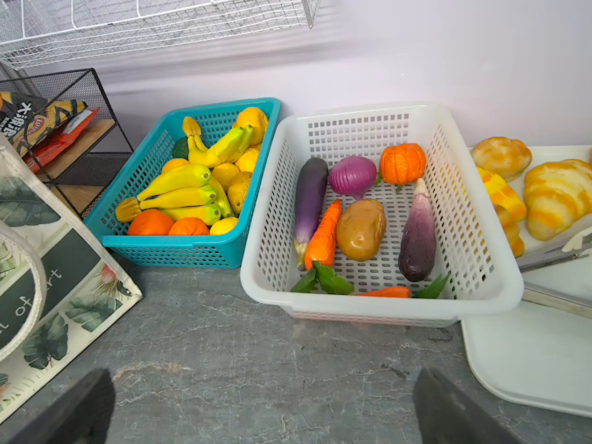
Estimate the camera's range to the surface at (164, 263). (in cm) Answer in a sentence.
The camera is 48.2 centimeters from the surface at (164, 263).
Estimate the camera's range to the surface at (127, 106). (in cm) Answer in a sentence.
The camera is 69.4 centimeters from the surface at (127, 106).
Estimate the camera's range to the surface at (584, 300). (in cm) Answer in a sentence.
The camera is 35.8 centimeters from the surface at (584, 300).
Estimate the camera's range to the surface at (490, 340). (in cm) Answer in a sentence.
The camera is 36.8 centimeters from the surface at (490, 340).
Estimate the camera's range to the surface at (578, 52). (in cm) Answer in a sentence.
The camera is 46.4 centimeters from the surface at (578, 52).
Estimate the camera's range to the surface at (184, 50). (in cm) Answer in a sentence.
The camera is 57.6 centimeters from the surface at (184, 50).
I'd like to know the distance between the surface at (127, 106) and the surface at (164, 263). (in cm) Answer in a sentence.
That's roughly 42.5 centimeters.
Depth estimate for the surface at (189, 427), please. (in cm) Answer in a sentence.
The camera is 35.0 centimeters from the surface at (189, 427).
